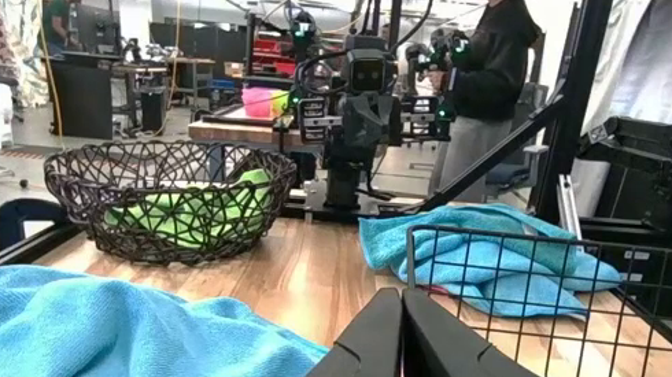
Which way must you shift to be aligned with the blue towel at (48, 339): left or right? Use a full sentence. With respect to the fingers, the blue towel at (48, 339) is located on the left.
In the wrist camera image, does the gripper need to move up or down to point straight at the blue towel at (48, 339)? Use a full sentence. To be aimed dead at the blue towel at (48, 339), I should move in my camera view down.
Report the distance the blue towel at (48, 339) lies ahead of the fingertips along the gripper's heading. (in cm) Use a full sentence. Projected onto the approach axis, the distance from the fingertips to the blue towel at (48, 339) comes to 15.1 cm.
